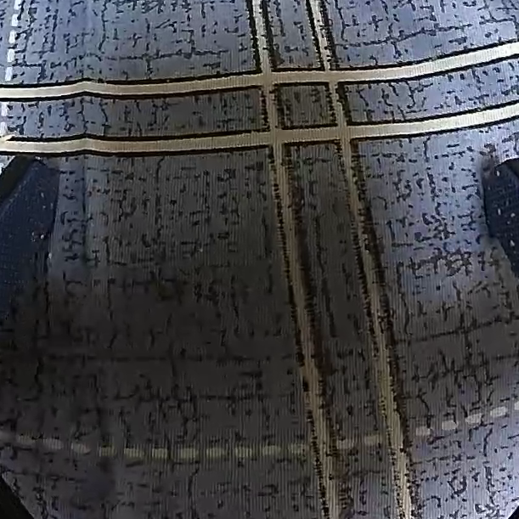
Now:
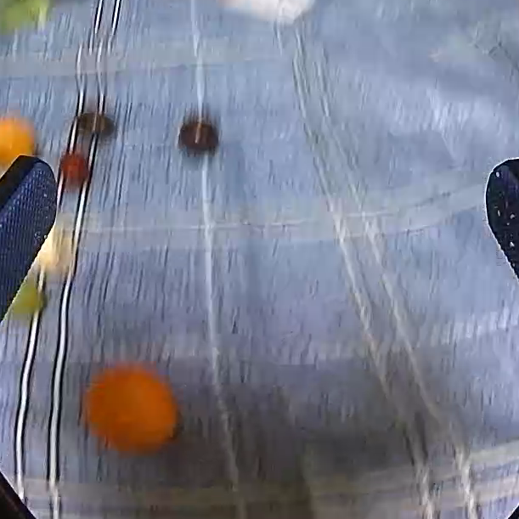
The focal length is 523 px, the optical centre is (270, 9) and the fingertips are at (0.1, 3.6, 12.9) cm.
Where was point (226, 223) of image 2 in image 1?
[45, 88]
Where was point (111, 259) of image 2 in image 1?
out of view
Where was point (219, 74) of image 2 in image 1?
out of view
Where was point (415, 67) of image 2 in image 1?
out of view
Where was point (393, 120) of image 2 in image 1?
out of view
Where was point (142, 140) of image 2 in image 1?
out of view
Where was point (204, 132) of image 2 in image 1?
out of view
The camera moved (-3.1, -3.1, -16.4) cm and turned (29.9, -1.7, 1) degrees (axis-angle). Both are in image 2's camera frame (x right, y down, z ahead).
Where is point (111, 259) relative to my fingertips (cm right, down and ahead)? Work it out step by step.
Match in image 1: out of view, so can't triangulate
Depth ≈ 23.5 cm
Right of the camera ≈ -8.1 cm
Down from the camera ≈ 12.7 cm
From the fingertips = (right, down, depth) - fingertips = (-8.1, 12.7, 23.5) - (0.1, 3.6, 12.9) = (-8.2, 9.1, 10.6) cm
If I closed now, would that point be between the fingertips? no
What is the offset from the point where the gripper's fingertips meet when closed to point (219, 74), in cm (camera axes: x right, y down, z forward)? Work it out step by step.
Match in image 1: out of view, so can't triangulate
Depth ≈ 37.5 cm
Right of the camera = (x - centre x) × depth / focal length = (219 - 270) × 37.5 / 523 = -3.7 cm
Down from the camera = (y - centre y) × depth / focal length = (74 - 9) × 37.5 / 523 = 4.7 cm
From the fingertips = (right, down, depth) - fingertips = (-3.7, 4.7, 37.5) - (0.1, 3.6, 12.9) = (-3.8, 1.1, 24.6) cm
If I closed now, would that point be between the fingertips? no
